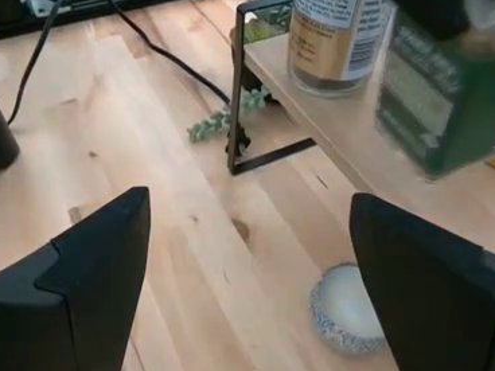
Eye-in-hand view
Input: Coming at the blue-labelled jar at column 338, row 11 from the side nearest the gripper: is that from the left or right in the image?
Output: left
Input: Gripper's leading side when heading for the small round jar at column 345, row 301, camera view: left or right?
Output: right
